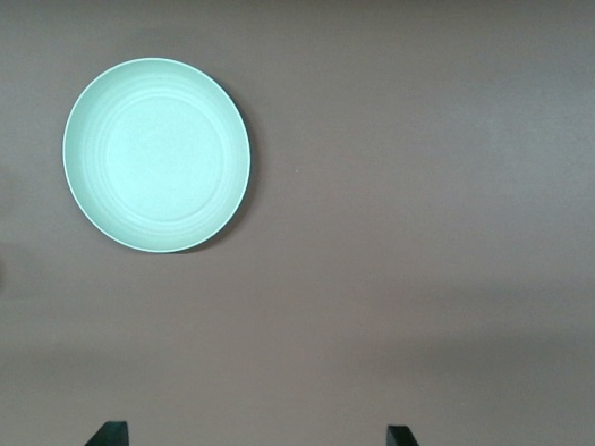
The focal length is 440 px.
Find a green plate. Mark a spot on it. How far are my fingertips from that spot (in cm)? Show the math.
Where the fingertips would meet: pixel (262, 434), depth ~ 16.4 cm
Green plate: pixel (158, 152), depth ~ 54.3 cm
Forward = object depth - fingertip depth = 54.3 - 16.4 = 37.9 cm
Right of the fingertips ~ -15.4 cm
Down from the fingertips ~ -21.0 cm
Total distance = sqrt(forward**2 + right**2 + down**2) = sqrt(37.9**2 + (-15.4)**2 + (-21.0)**2) = 46.0 cm
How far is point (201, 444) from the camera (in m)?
0.604
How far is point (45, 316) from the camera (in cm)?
58.4
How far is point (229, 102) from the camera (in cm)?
51.2
